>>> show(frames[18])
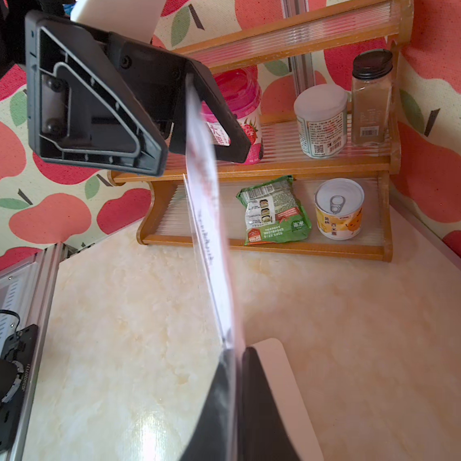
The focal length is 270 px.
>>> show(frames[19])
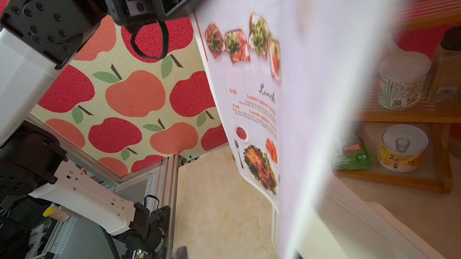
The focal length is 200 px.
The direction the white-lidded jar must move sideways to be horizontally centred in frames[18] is left.
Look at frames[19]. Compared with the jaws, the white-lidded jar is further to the right in the image.
